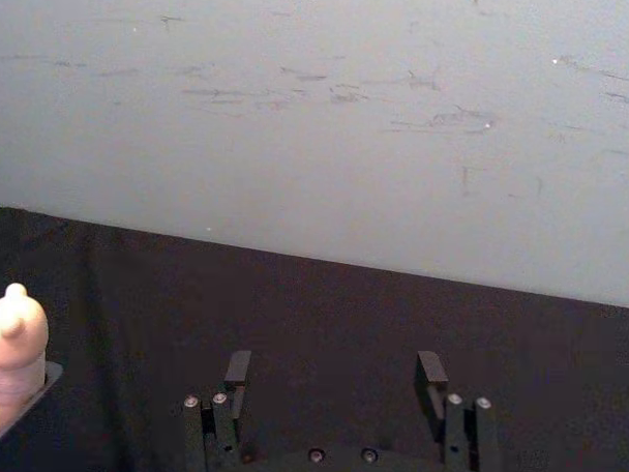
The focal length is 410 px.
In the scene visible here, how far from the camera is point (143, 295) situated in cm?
36.4

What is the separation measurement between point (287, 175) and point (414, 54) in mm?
155

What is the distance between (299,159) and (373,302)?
149 mm

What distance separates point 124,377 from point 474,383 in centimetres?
25.0

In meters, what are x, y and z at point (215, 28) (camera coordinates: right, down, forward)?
(-0.084, -0.176, 0.342)

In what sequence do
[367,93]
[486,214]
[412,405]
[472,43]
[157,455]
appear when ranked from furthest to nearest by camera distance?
[486,214] → [367,93] → [472,43] → [412,405] → [157,455]

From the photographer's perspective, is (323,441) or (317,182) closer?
(323,441)

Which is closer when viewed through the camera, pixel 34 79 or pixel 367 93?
pixel 367 93

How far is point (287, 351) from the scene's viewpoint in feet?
1.031

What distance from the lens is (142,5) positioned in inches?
13.66

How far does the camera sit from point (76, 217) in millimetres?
486

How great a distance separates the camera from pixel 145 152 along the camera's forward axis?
0.420m

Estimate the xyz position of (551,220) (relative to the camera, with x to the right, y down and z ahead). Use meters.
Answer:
(0.210, -0.013, 0.357)

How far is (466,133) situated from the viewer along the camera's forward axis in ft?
1.106

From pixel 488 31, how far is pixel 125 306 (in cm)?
36.5

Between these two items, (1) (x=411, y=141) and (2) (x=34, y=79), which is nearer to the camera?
(1) (x=411, y=141)

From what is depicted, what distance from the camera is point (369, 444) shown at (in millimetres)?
251

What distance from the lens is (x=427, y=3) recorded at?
29.8cm

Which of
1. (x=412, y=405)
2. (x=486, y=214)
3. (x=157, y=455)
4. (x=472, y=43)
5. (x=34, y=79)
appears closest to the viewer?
(x=157, y=455)

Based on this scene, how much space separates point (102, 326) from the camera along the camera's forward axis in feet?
1.080

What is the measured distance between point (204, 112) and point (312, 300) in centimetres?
20.3

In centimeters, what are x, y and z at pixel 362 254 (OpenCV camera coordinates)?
(4.9, 1.9, 41.8)

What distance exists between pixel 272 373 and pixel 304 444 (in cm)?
6.0
